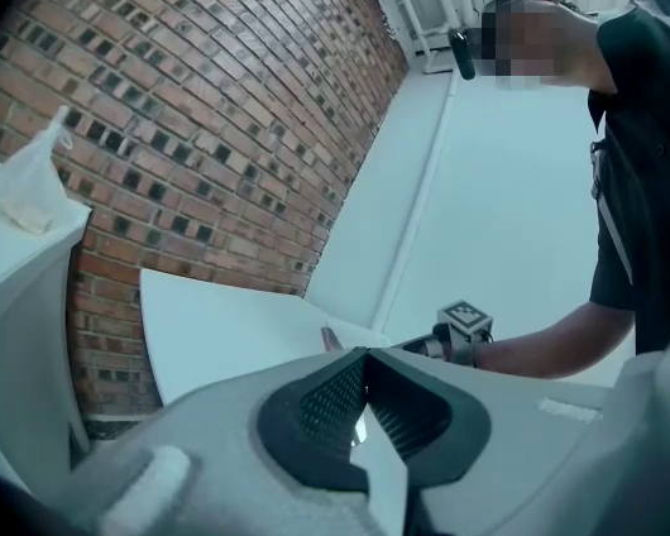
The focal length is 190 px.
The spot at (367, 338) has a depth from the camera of 0.568 m.
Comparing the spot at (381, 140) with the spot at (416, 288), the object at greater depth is the spot at (381, 140).
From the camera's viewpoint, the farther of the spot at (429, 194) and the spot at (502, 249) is the spot at (429, 194).
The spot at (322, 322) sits 0.636 m from the camera.
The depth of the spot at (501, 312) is 0.449 m.
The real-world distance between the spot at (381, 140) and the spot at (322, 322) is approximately 0.957 m.
